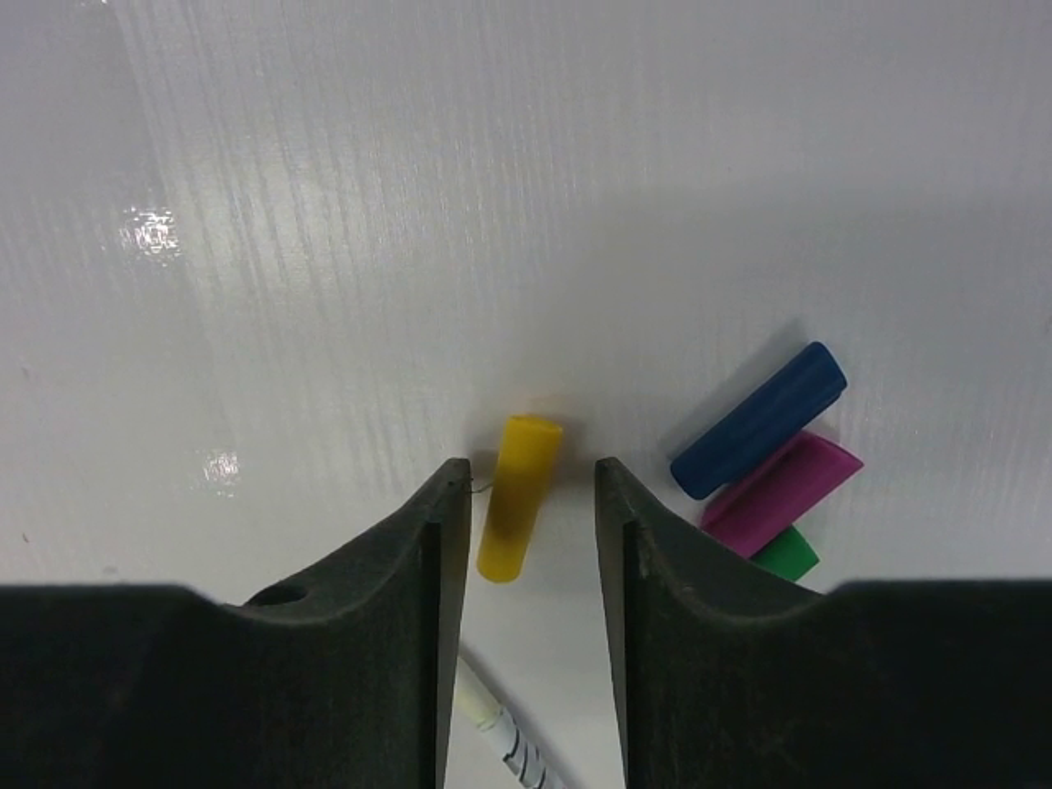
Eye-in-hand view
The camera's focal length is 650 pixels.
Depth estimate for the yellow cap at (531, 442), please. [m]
~0.139m.
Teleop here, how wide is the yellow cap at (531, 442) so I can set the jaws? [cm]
~1.1cm.
